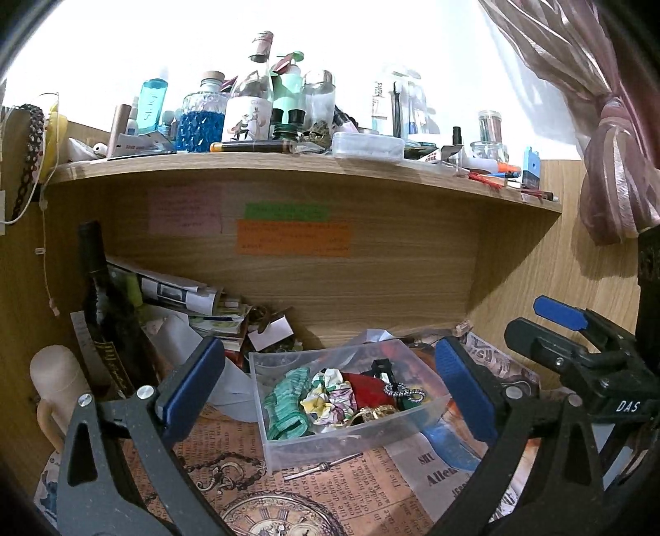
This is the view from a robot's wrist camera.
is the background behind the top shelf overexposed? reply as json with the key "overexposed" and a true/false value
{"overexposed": true}

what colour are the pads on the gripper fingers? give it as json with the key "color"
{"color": "blue"}

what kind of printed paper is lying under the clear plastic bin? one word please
newspaper

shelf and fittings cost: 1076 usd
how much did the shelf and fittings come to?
1076 usd

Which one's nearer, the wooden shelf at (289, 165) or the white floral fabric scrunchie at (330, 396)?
wooden shelf

